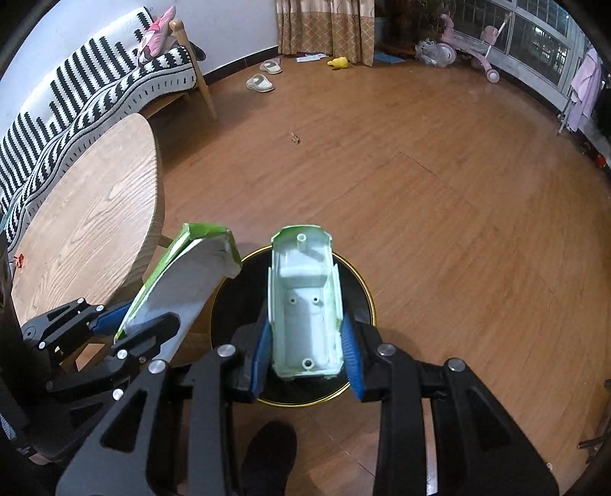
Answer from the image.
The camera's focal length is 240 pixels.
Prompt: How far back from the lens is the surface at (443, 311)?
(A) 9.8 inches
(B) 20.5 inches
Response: B

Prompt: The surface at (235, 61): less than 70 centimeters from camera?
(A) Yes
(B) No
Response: B

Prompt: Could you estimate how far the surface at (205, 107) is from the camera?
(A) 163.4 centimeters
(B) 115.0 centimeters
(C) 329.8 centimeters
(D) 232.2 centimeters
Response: B

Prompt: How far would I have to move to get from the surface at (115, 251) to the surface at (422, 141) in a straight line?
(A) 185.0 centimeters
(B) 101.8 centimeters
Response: B

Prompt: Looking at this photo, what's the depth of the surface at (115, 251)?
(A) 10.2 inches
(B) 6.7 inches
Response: B

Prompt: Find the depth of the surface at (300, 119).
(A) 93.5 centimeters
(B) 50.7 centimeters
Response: A

